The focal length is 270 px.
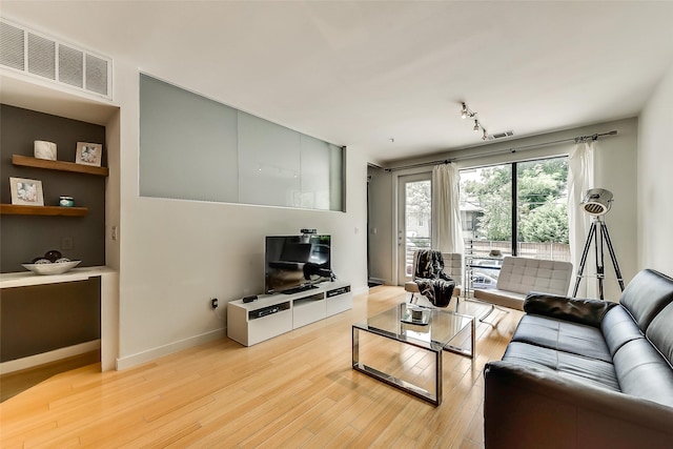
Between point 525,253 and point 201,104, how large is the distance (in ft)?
16.2

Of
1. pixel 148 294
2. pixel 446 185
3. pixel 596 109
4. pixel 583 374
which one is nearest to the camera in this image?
pixel 583 374

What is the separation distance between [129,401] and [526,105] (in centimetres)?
462

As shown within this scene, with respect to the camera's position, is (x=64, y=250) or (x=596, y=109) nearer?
(x=64, y=250)

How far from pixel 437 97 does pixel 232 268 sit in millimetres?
2953

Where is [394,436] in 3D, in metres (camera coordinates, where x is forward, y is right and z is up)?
(1.53, 0.33, -1.22)

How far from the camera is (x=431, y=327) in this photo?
7.61 feet

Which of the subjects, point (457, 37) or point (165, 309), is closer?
point (457, 37)

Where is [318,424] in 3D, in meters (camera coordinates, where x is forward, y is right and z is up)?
(1.63, -0.11, -1.22)

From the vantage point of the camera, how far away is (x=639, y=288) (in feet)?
6.03

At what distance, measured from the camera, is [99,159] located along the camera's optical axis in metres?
2.56

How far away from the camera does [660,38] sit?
1973 millimetres

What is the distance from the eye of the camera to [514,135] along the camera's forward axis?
4.04 metres

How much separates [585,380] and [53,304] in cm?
404

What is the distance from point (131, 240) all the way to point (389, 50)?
2681mm

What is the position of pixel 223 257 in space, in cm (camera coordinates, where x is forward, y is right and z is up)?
(296, -126, -36)

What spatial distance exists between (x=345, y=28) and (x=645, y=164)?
368cm

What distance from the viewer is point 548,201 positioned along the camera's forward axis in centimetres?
403

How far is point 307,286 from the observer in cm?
356

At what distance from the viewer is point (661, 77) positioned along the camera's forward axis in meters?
2.47

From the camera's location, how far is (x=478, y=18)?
1.79 m

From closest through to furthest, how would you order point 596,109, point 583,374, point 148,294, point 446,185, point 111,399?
point 583,374 < point 111,399 < point 148,294 < point 596,109 < point 446,185

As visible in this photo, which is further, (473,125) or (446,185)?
(446,185)
